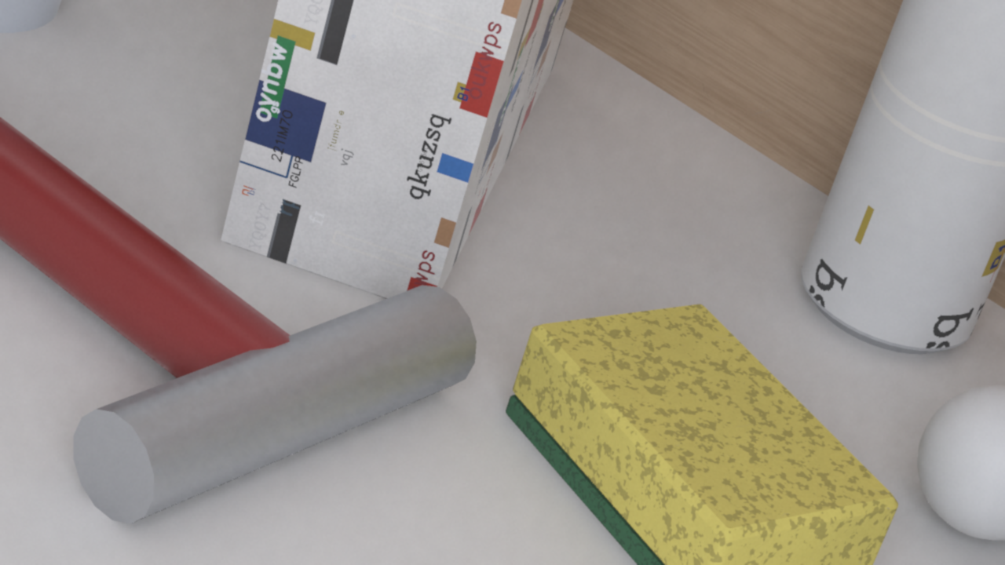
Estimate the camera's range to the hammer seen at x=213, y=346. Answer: ~606 millimeters.
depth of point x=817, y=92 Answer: ~795 millimeters.
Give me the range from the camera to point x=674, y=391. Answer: ~627 millimeters.
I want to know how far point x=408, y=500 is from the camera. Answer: ~610 millimeters.
